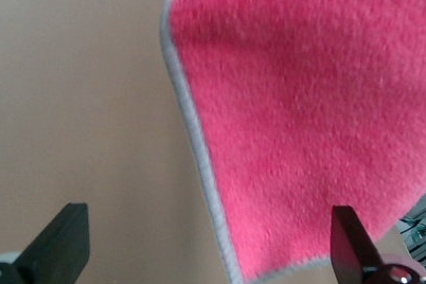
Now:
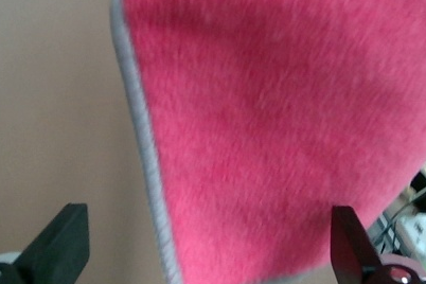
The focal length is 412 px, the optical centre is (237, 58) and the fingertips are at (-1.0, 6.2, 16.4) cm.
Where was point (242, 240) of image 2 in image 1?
[288, 223]
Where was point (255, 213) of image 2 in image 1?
[299, 200]
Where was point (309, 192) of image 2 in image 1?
[347, 182]
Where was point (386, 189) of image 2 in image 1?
[420, 178]
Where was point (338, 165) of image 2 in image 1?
[372, 158]
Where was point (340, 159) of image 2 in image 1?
[374, 152]
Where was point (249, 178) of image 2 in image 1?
[291, 170]
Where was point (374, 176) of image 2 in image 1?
[407, 167]
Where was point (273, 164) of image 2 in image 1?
[311, 157]
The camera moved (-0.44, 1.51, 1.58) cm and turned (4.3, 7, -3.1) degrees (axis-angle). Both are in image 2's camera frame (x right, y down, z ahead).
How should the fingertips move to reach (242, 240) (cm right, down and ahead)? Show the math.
In image 1: (288, 223)
Lens distortion: small
Without the rotation = (288, 223) rotated by (-4.3, -7, 3.1) degrees = (228, 260)
Parallax in y = 260 - 240 = 20 px
Pixels from centre = 260 - 58 = 202 px
Depth = (focal length * move down - pixels from centre * move ahead) / parallax = (412 * 1.51 - 202 * 1.58) / 20 = (622.12 - 319.16) / 20 = 302.96 / 20 = 15.1 cm
Right of the camera = (x - centre x) * depth / focal length = (242 - 237) * 15.1 / 412 = 0.2 cm
Down from the camera = (y - centre y) * depth / focal length = (240 - 58) * 15.1 / 412 = 6.7 cm
Offset = (right, down, depth) - fingertips = (0.2, 6.7, 15.1) - (-1.0, 6.2, 16.4) = (1.2, 0.5, -1.3) cm
Between the fingers? yes
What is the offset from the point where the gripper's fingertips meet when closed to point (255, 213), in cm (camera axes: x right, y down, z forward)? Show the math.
In image 1: (299, 200)
Lens distortion: small
Without the rotation = (299, 200) rotated by (-4.3, -7, 3.1) degrees = (241, 236)
Parallax in y = 236 - 213 = 23 px
Pixels from centre = 236 - 58 = 178 px
Depth = (focal length * move down - pixels from centre * move ahead) / parallax = (412 * 1.51 - 178 * 1.58) / 23 = (622.12 - 281.24) / 23 = 340.88 / 23 = 14.8 cm
Right of the camera = (x - centre x) * depth / focal length = (255 - 237) * 14.8 / 412 = 0.6 cm
Down from the camera = (y - centre y) * depth / focal length = (213 - 58) * 14.8 / 412 = 5.6 cm
Offset = (right, down, depth) - fingertips = (0.6, 5.6, 14.8) - (-1.0, 6.2, 16.4) = (1.6, -0.6, -1.6) cm
Between the fingers? yes
